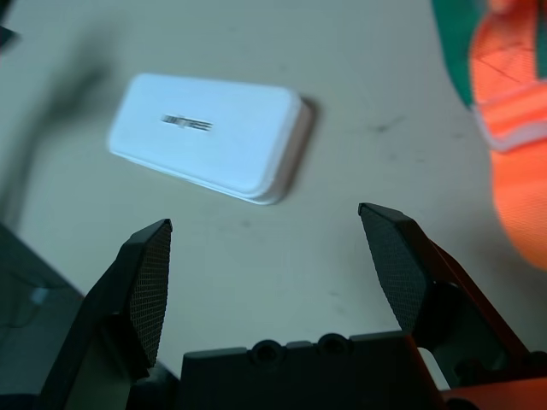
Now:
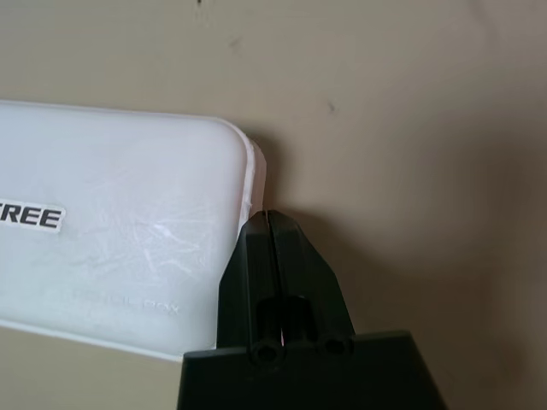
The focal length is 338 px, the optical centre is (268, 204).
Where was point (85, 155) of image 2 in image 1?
[185, 95]
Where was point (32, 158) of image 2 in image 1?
[162, 98]
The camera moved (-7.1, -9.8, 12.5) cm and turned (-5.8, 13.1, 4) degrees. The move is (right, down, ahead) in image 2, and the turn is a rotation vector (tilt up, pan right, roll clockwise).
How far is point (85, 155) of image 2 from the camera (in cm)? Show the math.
Same point in image 1: (185, 95)
Lens distortion: small
Without the rotation = (185, 95) rotated by (5.8, -13.1, -4) degrees = (81, 53)
Shift in y = 53 - 155 = -102 px
Pixels from centre = 53 - 204 = -151 px
Depth = (focal length * move down - pixels from centre * move ahead) / shift = (338 * (-9.8) - (-151) * 12.5) / (-102) = (-3312.4 - (-1887.5)) / (-102) = -1424.9 / (-102) = 14.0 cm
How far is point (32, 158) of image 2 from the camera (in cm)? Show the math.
Same point in image 1: (162, 98)
Lens distortion: small
Without the rotation = (162, 98) rotated by (5.8, -13.1, -4) degrees = (52, 56)
Shift in y = 56 - 158 = -102 px
Pixels from centre = 56 - 204 = -148 px
Depth = (focal length * move down - pixels from centre * move ahead) / shift = (338 * (-9.8) - (-148) * 12.5) / (-102) = (-3312.4 - (-1850)) / (-102) = -1462.4 / (-102) = 14.3 cm
